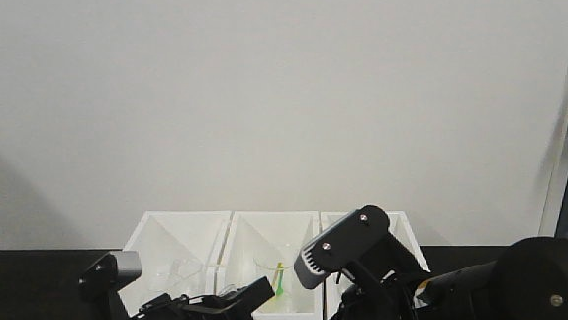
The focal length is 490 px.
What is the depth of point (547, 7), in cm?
81.0
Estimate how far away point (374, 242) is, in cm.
34.1
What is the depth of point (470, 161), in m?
0.915
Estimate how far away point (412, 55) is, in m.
0.835
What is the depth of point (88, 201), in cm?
94.7
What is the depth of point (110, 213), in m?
0.958
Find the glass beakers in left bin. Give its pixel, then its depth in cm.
(188, 266), 89.9 cm
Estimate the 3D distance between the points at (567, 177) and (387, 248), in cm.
70.8
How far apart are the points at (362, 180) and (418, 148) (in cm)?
12.0
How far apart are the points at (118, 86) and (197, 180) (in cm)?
21.5
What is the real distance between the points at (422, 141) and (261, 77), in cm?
31.2
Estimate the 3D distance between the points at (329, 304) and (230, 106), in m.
0.392
